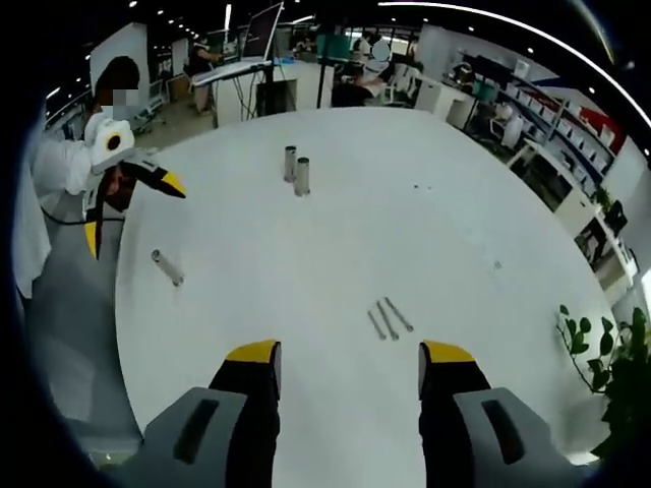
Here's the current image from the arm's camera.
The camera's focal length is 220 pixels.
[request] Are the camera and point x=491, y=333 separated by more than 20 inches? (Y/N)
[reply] N
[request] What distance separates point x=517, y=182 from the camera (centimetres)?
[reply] about 56.0 centimetres
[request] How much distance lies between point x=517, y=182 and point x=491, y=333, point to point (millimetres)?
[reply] about 656 millimetres
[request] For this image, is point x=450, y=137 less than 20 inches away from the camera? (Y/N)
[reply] N
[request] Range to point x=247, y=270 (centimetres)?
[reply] about 25.3 centimetres
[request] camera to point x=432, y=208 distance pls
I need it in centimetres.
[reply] about 36.8 centimetres
